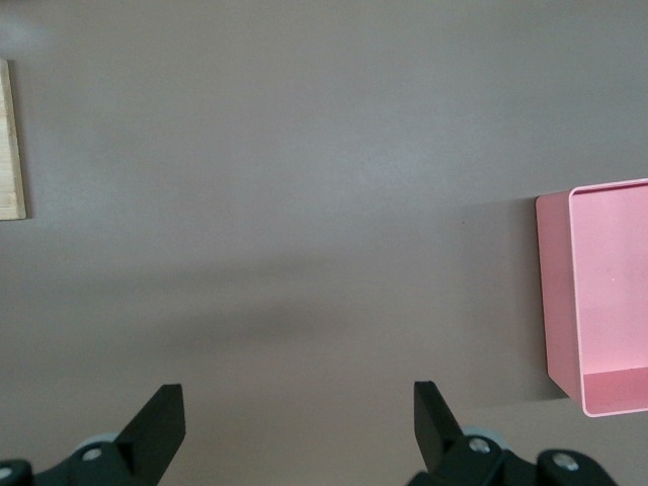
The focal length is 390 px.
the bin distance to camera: 624 mm.
